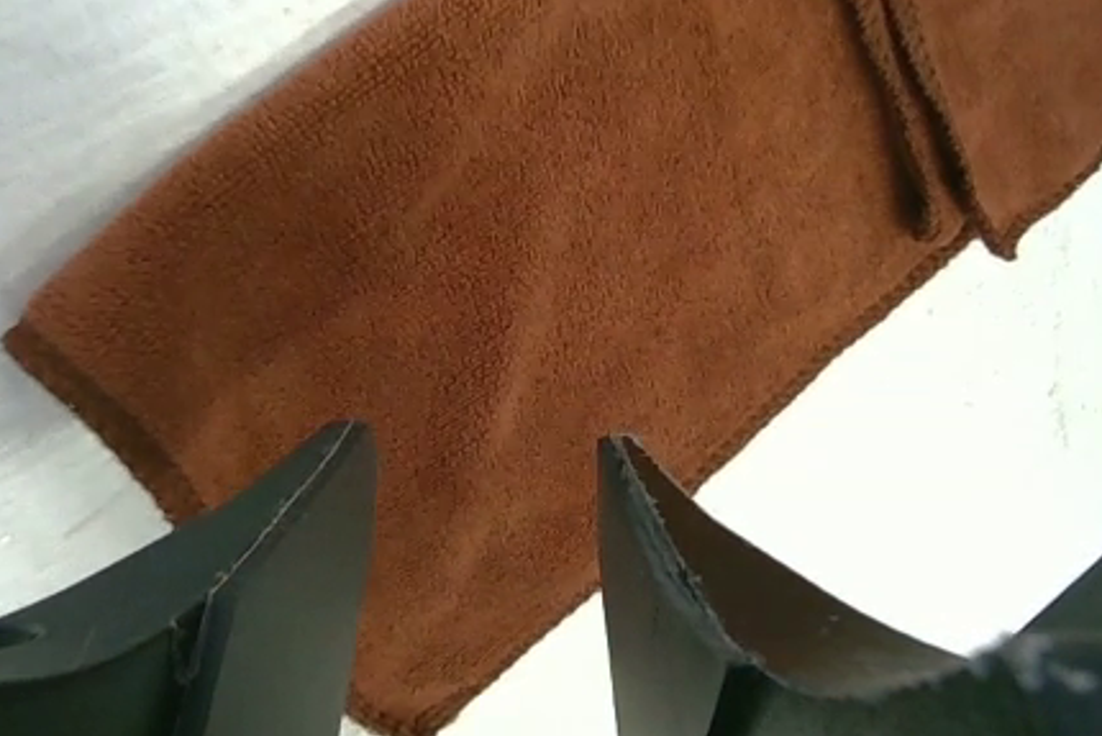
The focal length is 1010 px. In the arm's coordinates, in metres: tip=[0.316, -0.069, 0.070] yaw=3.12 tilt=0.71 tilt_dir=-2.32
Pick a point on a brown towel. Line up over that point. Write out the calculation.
Brown towel: at (836, 24)
Where the gripper would land: (349, 334)
Error right in the picture ≈ 0.123 m
Error up in the picture ≈ 0.054 m
Picture right, in the arm's axes = (cos(yaw), sin(yaw)) = (cos(3.12), sin(3.12)) = (-1.000, 0.022)
Picture up, in the arm's axes = (-sin(yaw), cos(yaw)) = (-0.022, -1.000)
Move = error right × picture right + error up × picture up = 0.123 × (-1.000, 0.022) + 0.054 × (-0.022, -1.000) = (-0.124, -0.051) m
New position = tip + move = (0.316, -0.069) + (-0.124, -0.051) = (0.192, -0.120) m
Distance to move = √((-0.124)² + (-0.051)²) = 0.134 m
Already lined up (within 0.02 m)? 0.134 ≥ 0.02, so no
